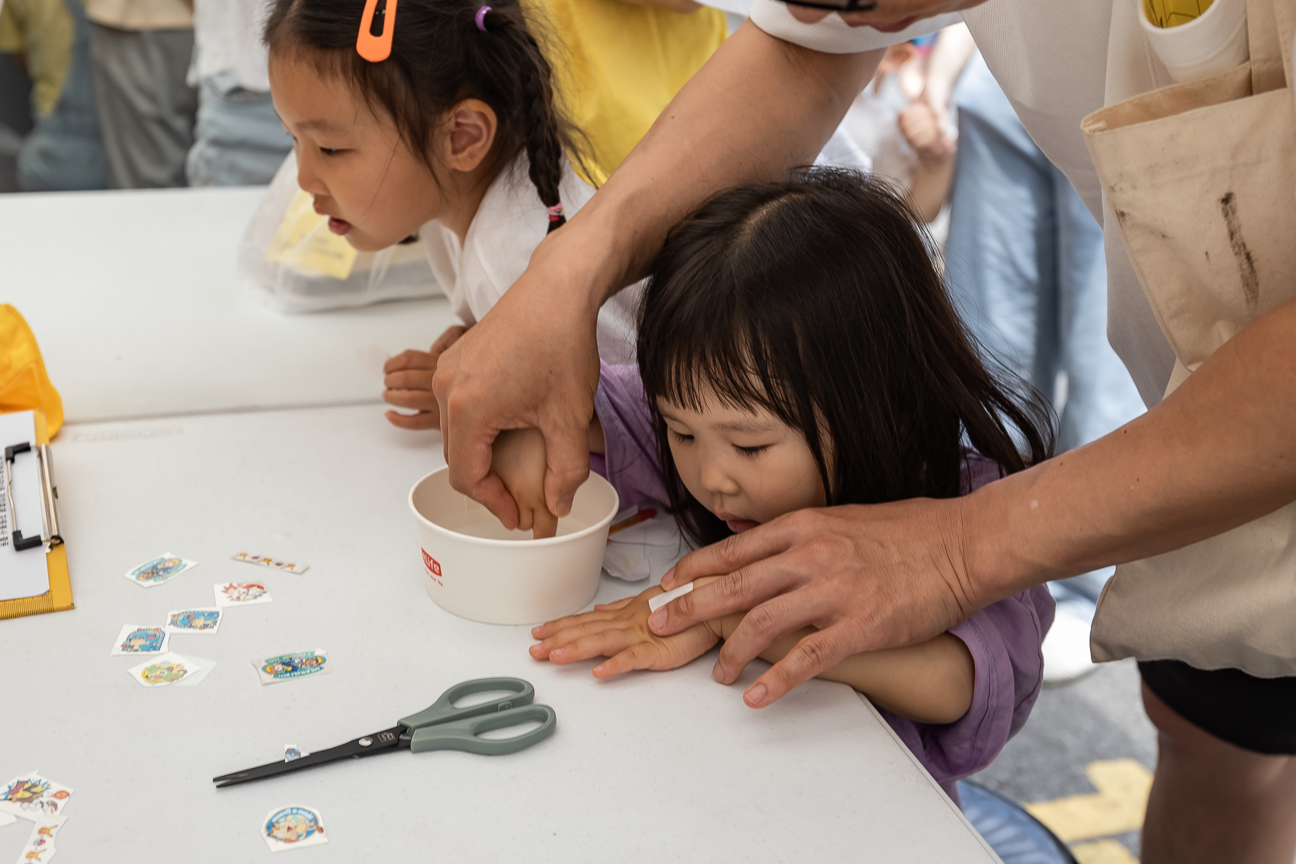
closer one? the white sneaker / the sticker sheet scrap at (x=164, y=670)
the sticker sheet scrap
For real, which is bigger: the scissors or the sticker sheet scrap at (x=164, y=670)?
the scissors
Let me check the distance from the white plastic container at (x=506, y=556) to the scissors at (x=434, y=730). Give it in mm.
131 millimetres
